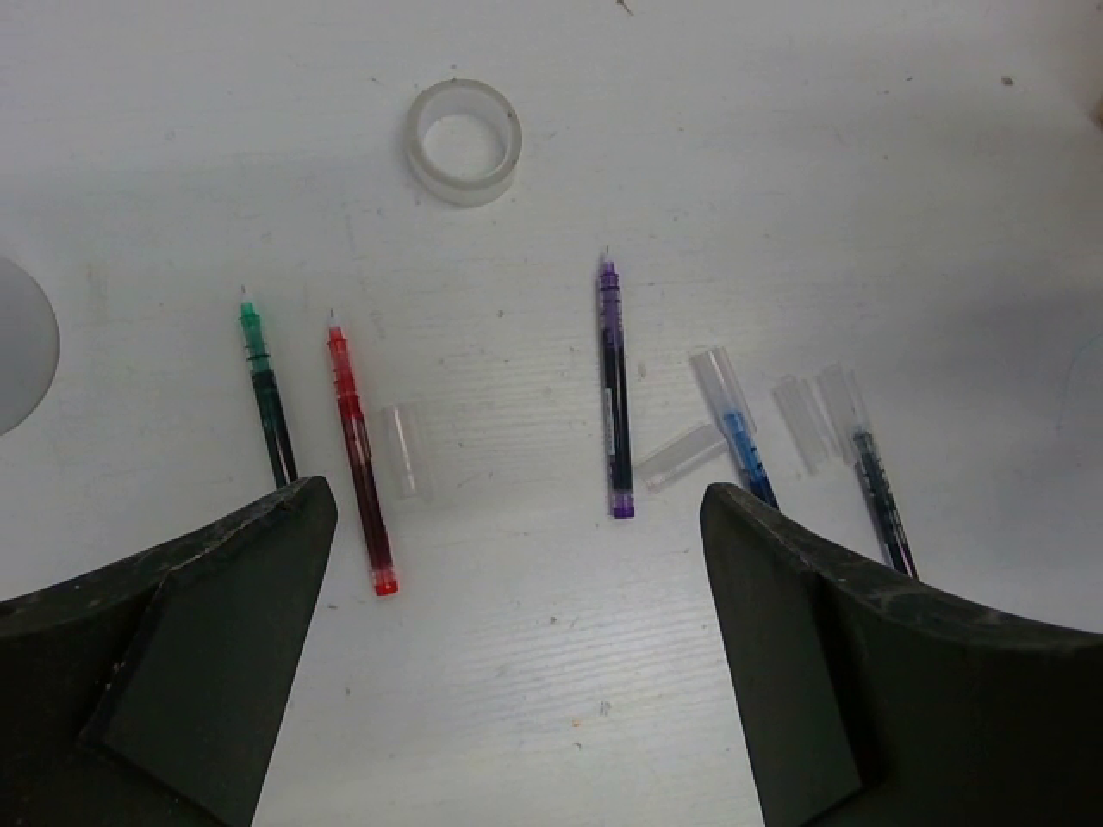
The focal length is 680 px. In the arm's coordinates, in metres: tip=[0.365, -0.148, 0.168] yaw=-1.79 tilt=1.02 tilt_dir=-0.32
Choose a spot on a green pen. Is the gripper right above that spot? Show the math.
Green pen: pixel (262, 388)
Spot straight below the gripper: (474, 502)
Gap right in the image ≈ -0.089 m
Gap up in the image ≈ 0.047 m
Image right, in the arm's axes = (cos(yaw), sin(yaw)) = (cos(-1.79), sin(-1.79)) = (-0.217, -0.976)
Image up, in the arm's axes = (-sin(yaw), cos(yaw)) = (0.976, -0.217)
Move = gap right · image right + gap up · image up = -0.089 · (-0.217, -0.976) + 0.047 · (0.976, -0.217) = (0.065, 0.077) m
New position = tip + move = (0.365, -0.148) + (0.065, 0.077) = (0.430, -0.071) m
Length of the move = √(0.065² + 0.077²) = 0.101 m
Lined up (within 0.02 m)? 0.101 ≥ 0.02, so no
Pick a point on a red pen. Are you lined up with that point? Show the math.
Red pen: pixel (359, 462)
Spot straight below the gripper: (474, 502)
Gap right in the image ≈ -0.050 m
Gap up in the image ≈ 0.017 m
Image right, in the arm's axes = (cos(yaw), sin(yaw)) = (cos(-1.79), sin(-1.79)) = (-0.217, -0.976)
Image up, in the arm's axes = (-sin(yaw), cos(yaw)) = (0.976, -0.217)
Move = gap right · image right + gap up · image up = -0.050 · (-0.217, -0.976) + 0.017 · (0.976, -0.217) = (0.027, 0.045) m
New position = tip + move = (0.365, -0.148) + (0.027, 0.045) = (0.392, -0.103) m
Length of the move = √(0.027² + 0.045²) = 0.052 m
Lined up (within 0.02 m)? 0.052 ≥ 0.02, so no
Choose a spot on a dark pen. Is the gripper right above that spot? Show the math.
Dark pen: pixel (879, 503)
Spot straight below the gripper: (474, 502)
Gap right in the image ≈ 0.189 m
Gap up in the image ≈ -0.001 m
Image right, in the arm's axes = (cos(yaw), sin(yaw)) = (cos(-1.79), sin(-1.79)) = (-0.217, -0.976)
Image up, in the arm's axes = (-sin(yaw), cos(yaw)) = (0.976, -0.217)
Move = gap right · image right + gap up · image up = 0.189 · (-0.217, -0.976) + (-0.001) · (0.976, -0.217) = (-0.042, -0.184) m
New position = tip + move = (0.365, -0.148) + (-0.042, -0.184) = (0.323, -0.332) m
Length of the move = √((-0.042)² + (-0.184)²) = 0.189 m
Lined up (within 0.02 m)? 0.189 ≥ 0.02, so no
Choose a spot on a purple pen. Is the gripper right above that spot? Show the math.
Purple pen: pixel (614, 388)
Spot straight below the gripper: (474, 502)
Gap right in the image ≈ 0.061 m
Gap up in the image ≈ 0.051 m
Image right, in the arm's axes = (cos(yaw), sin(yaw)) = (cos(-1.79), sin(-1.79)) = (-0.217, -0.976)
Image up, in the arm's axes = (-sin(yaw), cos(yaw)) = (0.976, -0.217)
Move = gap right · image right + gap up · image up = 0.061 · (-0.217, -0.976) + 0.051 · (0.976, -0.217) = (0.037, -0.071) m
New position = tip + move = (0.365, -0.148) + (0.037, -0.071) = (0.402, -0.219) m
Length of the move = √(0.037² + (-0.071)²) = 0.080 m
Lined up (within 0.02 m)? 0.080 ≥ 0.02, so no
